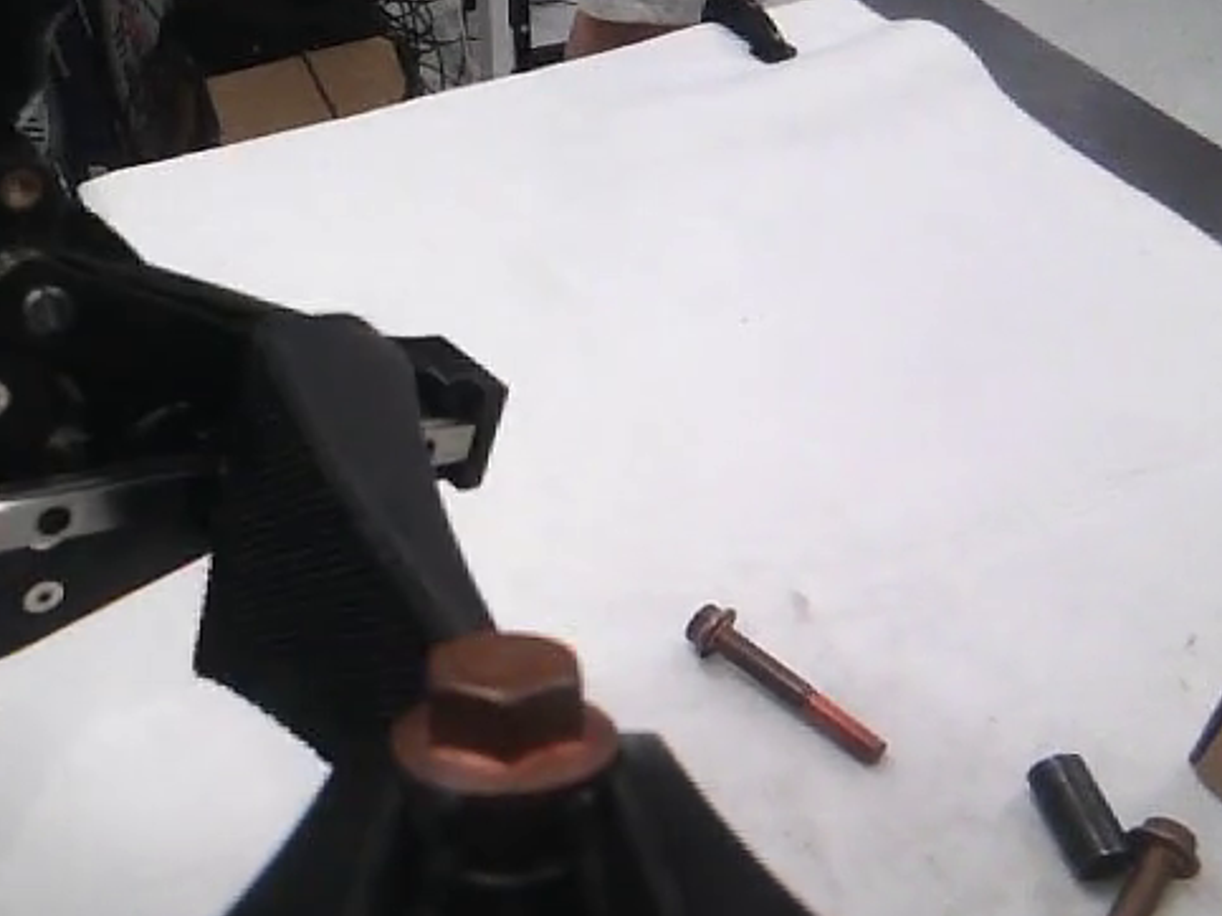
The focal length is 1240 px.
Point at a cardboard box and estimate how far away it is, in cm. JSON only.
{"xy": [340, 82], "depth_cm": 194.3}
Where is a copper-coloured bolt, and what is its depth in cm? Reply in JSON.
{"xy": [504, 727], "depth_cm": 10.6}
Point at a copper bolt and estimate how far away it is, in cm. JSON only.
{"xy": [1167, 848], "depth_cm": 36.2}
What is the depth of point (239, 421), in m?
0.168
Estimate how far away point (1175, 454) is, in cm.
49.2
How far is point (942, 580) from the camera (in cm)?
45.4
